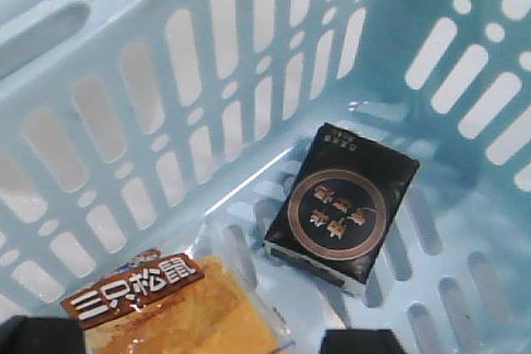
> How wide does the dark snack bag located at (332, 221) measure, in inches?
2.0 inches
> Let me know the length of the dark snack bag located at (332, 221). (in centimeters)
7.5 centimeters
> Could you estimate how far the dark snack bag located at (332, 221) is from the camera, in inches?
12.0 inches
